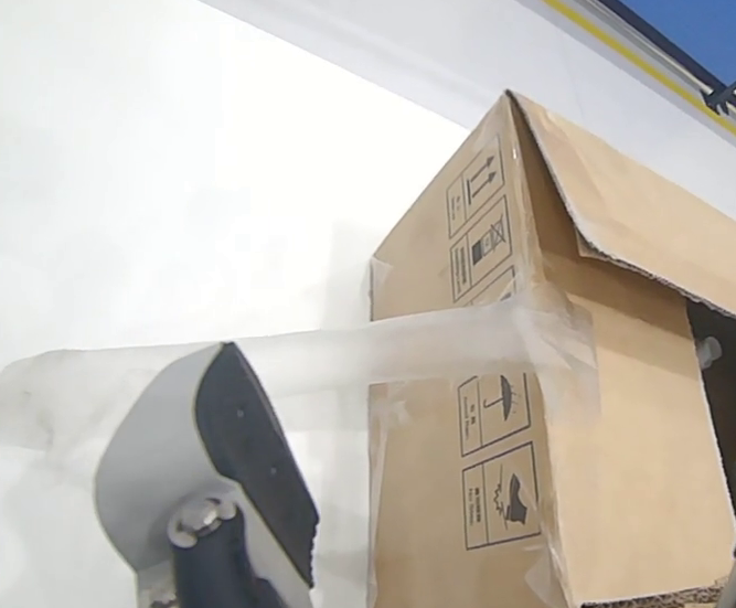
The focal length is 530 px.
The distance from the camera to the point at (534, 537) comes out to 6.5 inches.
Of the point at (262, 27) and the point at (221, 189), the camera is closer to the point at (221, 189).
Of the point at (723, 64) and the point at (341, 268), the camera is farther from the point at (723, 64).
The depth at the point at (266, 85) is 16.6 inches.
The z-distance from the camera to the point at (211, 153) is 14.8 inches.
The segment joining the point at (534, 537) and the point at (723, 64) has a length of 127.2 inches.
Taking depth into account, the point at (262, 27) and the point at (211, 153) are 45.0 inches apart.
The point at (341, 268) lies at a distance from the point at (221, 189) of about 3.4 inches.
